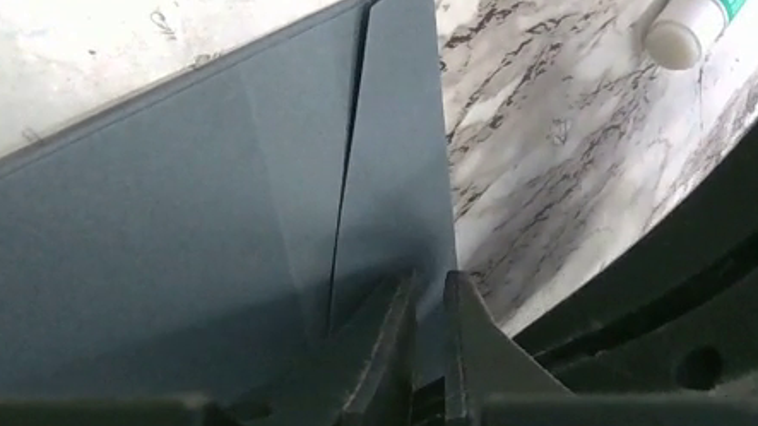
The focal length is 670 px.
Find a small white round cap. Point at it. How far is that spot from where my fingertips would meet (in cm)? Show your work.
Where the fingertips would meet: pixel (428, 285), depth ≈ 14.9 cm
Small white round cap: pixel (686, 28), depth ≈ 19.4 cm
Forward = object depth - fingertip depth = 19.4 - 14.9 = 4.5 cm
Right of the fingertips ≈ 7.3 cm
Down from the fingertips ≈ -6.9 cm
Straight-line distance = √(forward² + right² + down²) = √(4.5² + 7.3² + (-6.9)²) = 11.0 cm
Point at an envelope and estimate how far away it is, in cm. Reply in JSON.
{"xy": [177, 243], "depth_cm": 10.2}
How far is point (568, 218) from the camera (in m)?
0.212
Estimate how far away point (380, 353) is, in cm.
9.8
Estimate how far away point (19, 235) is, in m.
0.083
